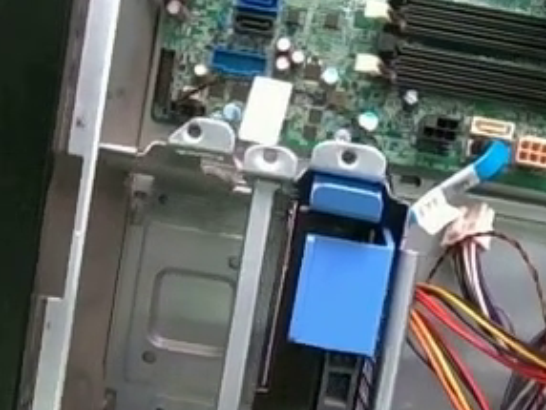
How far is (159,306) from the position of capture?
13.15 inches

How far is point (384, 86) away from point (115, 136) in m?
0.111

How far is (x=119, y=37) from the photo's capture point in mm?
264

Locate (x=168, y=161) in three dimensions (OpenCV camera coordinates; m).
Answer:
(-0.028, -0.011, 0.207)

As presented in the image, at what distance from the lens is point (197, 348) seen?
1.093ft

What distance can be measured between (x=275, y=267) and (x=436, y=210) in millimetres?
102

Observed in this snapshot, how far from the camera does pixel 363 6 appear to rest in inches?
12.58

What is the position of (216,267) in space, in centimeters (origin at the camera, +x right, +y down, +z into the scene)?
(-2.5, 2.8, 33.3)

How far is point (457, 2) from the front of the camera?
31.4cm

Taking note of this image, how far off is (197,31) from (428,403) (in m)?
0.189

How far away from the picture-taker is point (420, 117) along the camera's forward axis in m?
0.317

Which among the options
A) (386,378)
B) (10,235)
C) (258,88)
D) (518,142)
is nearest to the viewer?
(10,235)

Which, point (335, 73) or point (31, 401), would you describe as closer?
point (31, 401)

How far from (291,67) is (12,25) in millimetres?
169

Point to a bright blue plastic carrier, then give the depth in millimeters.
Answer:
[338, 304], 176 millimeters

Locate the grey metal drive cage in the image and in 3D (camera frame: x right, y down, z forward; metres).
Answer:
(159, 399), at (-0.051, 0.087, 0.332)

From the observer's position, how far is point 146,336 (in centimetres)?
33.4

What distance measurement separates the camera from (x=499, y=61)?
316mm

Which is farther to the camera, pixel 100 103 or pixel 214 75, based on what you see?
pixel 214 75
